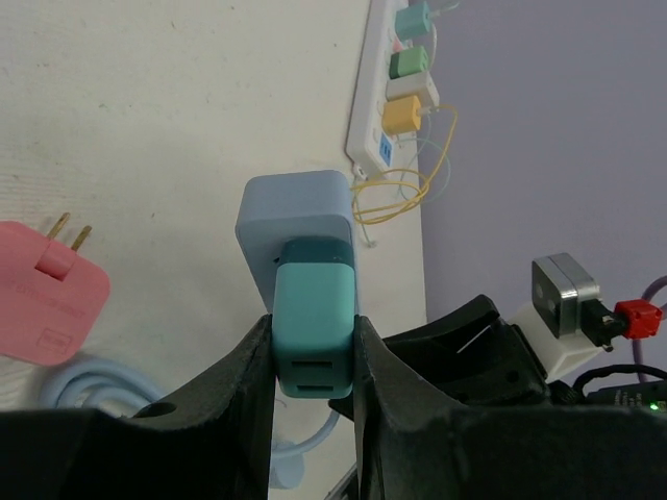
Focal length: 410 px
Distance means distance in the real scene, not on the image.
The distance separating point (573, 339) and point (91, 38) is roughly 0.337 metres.
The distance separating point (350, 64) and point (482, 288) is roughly 0.467 metres.
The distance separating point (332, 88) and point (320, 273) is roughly 0.399 metres.
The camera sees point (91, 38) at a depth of 0.233 metres.
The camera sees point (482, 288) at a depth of 0.762 metres.
